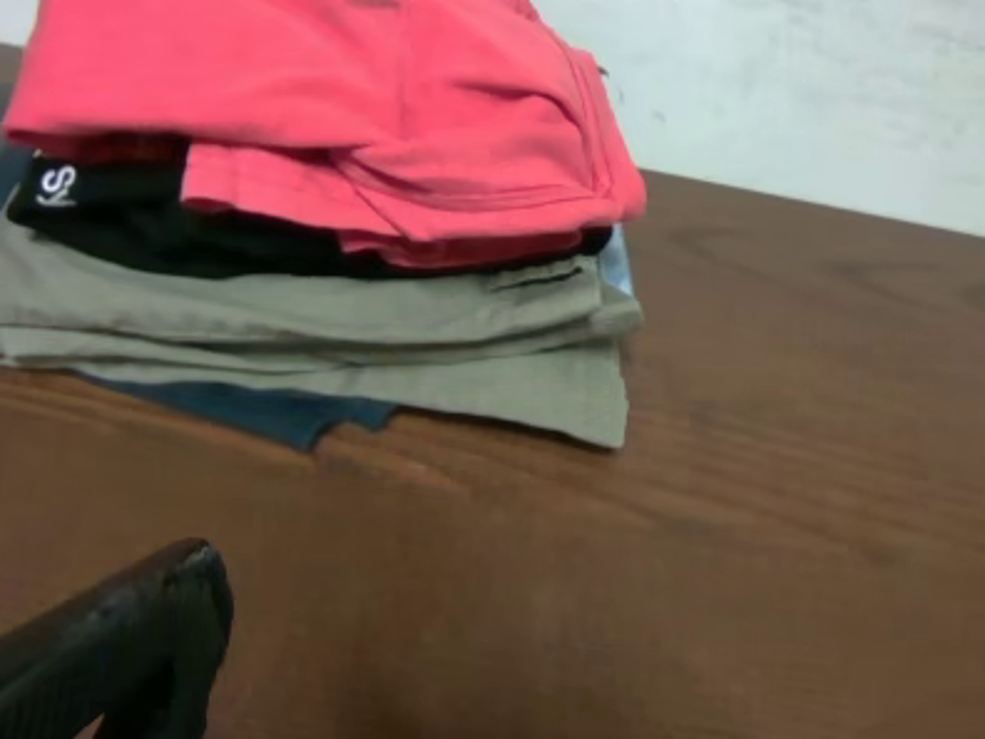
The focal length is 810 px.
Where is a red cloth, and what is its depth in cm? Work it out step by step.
Position in the image: (379, 100)
Endpoints: (41, 4), (631, 165)
Apparent span = sqrt((631 - 41)**2 + (165 - 4)**2) = 612 px
True span ~ 22.9 cm
Distance from the camera = focal length * true span / apparent span = 810 * 22.9 / 612 = 30.3 cm
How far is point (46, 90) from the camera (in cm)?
27.2
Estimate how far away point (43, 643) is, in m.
0.067
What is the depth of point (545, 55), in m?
0.337
